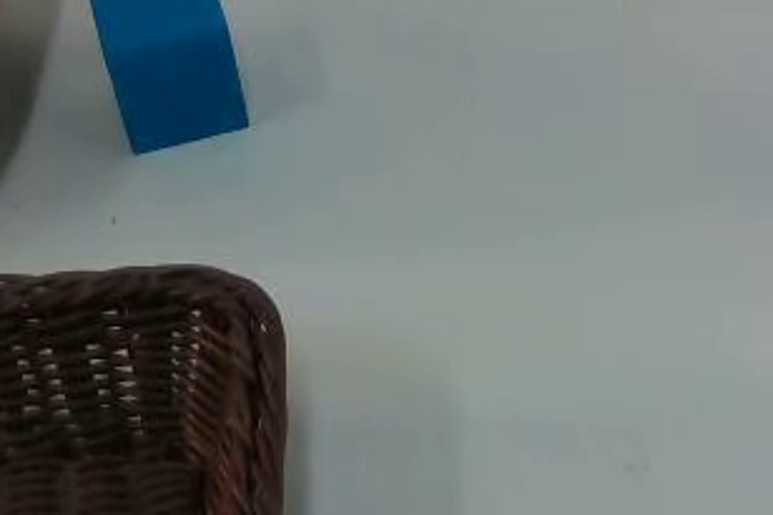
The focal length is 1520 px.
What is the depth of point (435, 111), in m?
0.62
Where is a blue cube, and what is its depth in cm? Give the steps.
Position in the image: (161, 26)
Endpoints: (109, 70), (228, 40)
Size in the image = sqrt((228 - 109)^2 + (70 - 40)^2) = 123 px
Physical size ≈ 4.7 cm
Distance from the camera = focal length * physical size / size in the image = 1520 * 4.7 / 123 = 58.1 cm
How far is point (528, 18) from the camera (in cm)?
65.2
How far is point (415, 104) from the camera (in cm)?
62.4
